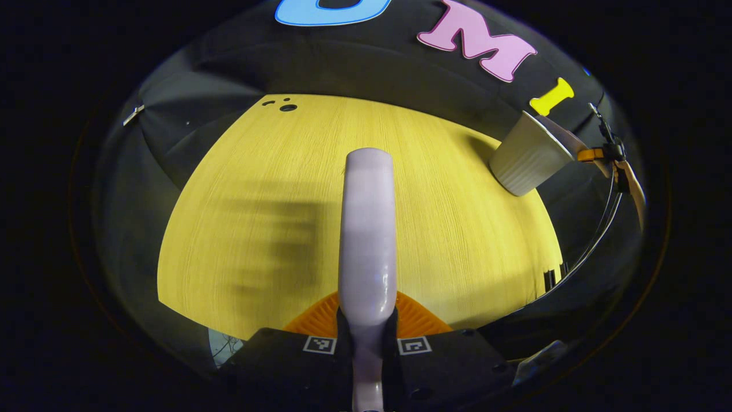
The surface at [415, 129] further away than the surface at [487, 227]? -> yes
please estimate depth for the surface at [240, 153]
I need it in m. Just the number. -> 0.320
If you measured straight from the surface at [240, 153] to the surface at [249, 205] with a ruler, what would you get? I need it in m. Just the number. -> 0.163
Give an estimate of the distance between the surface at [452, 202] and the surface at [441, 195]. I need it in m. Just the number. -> 0.030
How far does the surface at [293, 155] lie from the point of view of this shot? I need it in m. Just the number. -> 0.342
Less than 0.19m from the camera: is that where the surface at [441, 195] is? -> no
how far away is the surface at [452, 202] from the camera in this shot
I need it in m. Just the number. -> 0.358
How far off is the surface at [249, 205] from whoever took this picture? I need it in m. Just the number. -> 0.264
